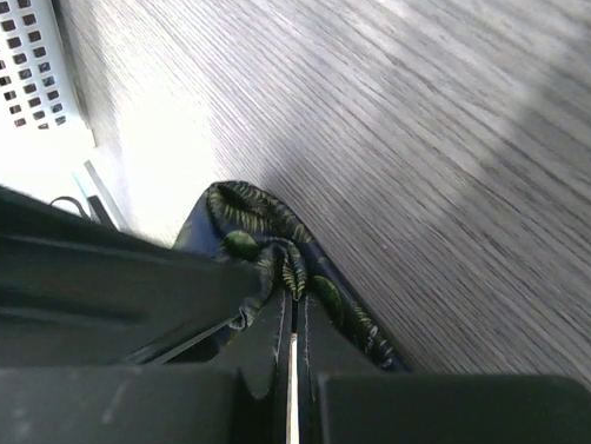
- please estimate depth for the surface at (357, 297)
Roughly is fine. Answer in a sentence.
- The distance between the lens and the surface at (357, 297) is 133 mm.
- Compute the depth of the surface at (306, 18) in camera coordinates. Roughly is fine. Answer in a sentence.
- Along the camera's viewing axis, the surface at (306, 18) is 109 mm out.
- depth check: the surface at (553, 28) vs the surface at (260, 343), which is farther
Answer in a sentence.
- Of the surface at (553, 28) and the surface at (260, 343), the more remote from the camera is the surface at (260, 343).
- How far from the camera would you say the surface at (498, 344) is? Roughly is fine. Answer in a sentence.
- The distance between the camera and the surface at (498, 344) comes out to 94 mm.
